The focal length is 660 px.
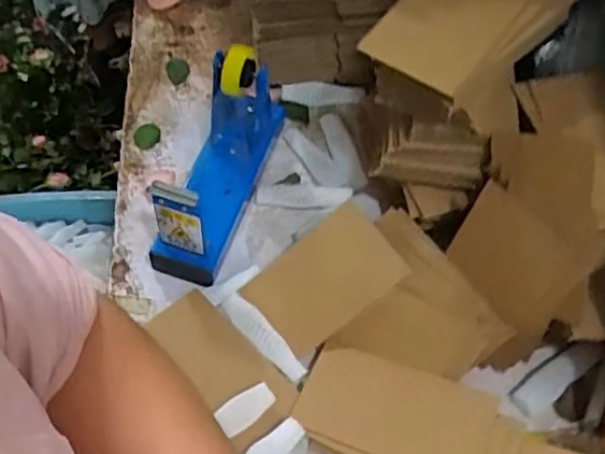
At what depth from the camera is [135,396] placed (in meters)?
0.33

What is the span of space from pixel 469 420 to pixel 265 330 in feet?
0.57

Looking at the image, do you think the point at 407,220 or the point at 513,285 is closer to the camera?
the point at 513,285

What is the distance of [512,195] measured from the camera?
516 mm

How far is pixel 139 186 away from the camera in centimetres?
67.3

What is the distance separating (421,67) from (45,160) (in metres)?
1.46

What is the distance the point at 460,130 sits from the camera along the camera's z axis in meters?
0.54

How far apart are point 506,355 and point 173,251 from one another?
29.6cm

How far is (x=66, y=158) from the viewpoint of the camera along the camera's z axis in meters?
1.69

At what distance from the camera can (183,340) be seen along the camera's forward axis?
0.56 metres

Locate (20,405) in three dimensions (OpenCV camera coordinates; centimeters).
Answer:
(-10.5, 6.6, 23.2)

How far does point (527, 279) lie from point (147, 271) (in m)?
0.34

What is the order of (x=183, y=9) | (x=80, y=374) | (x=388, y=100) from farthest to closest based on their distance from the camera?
1. (x=183, y=9)
2. (x=388, y=100)
3. (x=80, y=374)

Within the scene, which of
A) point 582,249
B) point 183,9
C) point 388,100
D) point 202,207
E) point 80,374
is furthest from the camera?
point 183,9

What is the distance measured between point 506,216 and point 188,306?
26.8 centimetres

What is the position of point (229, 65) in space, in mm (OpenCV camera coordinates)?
(-66, -144, 590)

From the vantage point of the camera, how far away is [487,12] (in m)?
0.51

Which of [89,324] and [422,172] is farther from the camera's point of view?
[422,172]

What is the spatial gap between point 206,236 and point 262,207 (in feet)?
0.27

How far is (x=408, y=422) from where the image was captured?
20.62 inches

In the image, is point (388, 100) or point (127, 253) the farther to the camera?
point (127, 253)

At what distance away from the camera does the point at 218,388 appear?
54.5 cm

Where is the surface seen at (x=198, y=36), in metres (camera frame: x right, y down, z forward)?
(-0.137, -0.247, 0.855)
